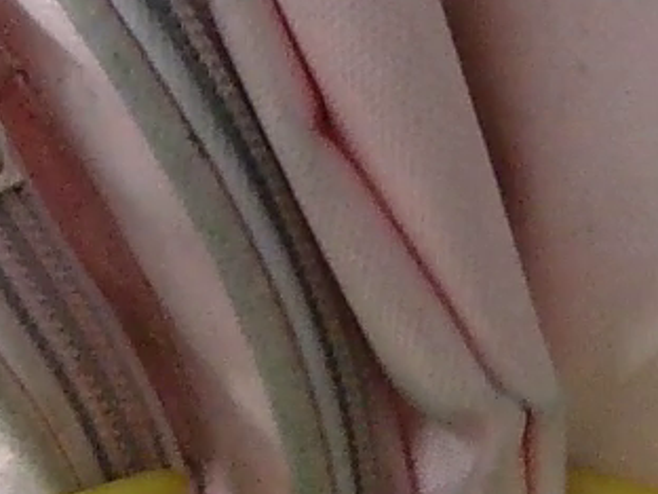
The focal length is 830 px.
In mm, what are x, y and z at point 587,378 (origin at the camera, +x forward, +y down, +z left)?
(91, 14, -28)

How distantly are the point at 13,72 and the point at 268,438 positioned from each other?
4.7 centimetres

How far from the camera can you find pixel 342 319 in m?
0.085

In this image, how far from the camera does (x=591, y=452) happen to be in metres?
0.094

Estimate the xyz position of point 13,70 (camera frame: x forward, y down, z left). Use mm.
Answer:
(87, -18, 33)

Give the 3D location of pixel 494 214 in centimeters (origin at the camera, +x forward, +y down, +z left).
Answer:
(7.9, -0.3, -1.6)

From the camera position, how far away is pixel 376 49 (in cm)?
7.2

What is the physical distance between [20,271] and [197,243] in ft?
0.063

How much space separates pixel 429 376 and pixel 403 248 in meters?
0.013

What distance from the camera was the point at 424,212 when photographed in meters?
0.076

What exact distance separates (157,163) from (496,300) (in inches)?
1.39

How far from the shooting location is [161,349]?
3.71 inches

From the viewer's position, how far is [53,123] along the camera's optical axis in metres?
0.088

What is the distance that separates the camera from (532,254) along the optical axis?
0.089m

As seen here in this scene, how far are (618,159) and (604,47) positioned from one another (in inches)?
0.45

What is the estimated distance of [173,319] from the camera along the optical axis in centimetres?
9.2

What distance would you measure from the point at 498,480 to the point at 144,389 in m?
0.039

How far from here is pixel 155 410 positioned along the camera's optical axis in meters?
0.094
